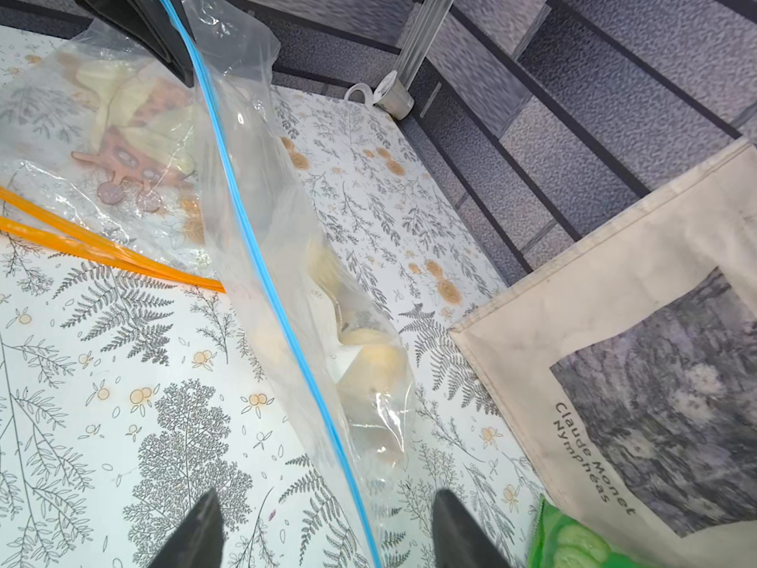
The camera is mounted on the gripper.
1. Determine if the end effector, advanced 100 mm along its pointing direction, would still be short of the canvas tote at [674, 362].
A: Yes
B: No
A
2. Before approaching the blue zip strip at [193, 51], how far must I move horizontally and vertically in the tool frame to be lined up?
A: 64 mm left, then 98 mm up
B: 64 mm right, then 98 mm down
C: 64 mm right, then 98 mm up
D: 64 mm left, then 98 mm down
A
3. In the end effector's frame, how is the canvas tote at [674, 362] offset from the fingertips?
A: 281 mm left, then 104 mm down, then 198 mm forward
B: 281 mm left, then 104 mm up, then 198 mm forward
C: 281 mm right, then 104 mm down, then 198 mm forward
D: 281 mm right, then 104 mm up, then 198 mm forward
C
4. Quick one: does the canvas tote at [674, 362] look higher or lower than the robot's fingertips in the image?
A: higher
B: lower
A
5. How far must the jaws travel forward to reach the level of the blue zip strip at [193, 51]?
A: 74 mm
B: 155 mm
B
